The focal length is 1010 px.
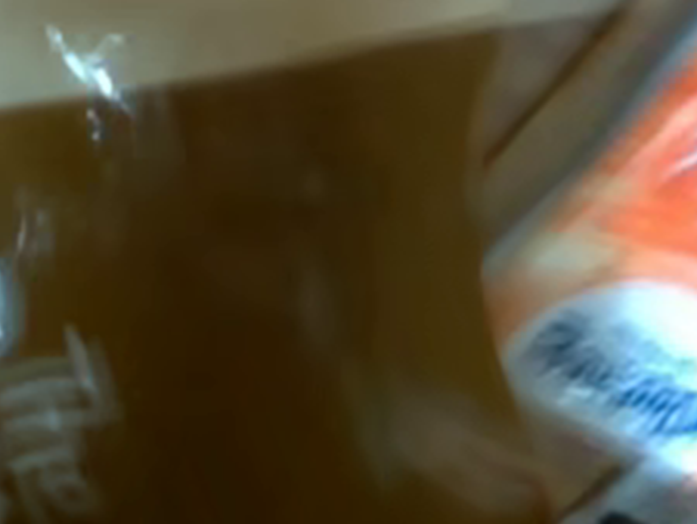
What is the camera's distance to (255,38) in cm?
14.5

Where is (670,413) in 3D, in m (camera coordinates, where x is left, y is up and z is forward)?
(-0.044, -0.021, 0.153)

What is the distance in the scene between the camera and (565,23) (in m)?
0.159

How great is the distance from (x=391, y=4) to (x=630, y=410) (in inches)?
2.66

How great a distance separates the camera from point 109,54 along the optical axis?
138 mm

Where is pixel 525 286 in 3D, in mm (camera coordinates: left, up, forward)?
(-24, -3, 146)

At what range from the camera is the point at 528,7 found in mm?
157

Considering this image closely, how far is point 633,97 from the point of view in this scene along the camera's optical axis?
141 mm

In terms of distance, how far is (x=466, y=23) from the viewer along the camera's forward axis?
156 mm

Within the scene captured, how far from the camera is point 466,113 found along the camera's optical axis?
15.7cm

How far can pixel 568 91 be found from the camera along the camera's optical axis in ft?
0.523

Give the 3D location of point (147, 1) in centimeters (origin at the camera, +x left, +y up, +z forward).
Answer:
(2.9, 3.7, 13.9)

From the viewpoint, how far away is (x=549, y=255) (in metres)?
0.145
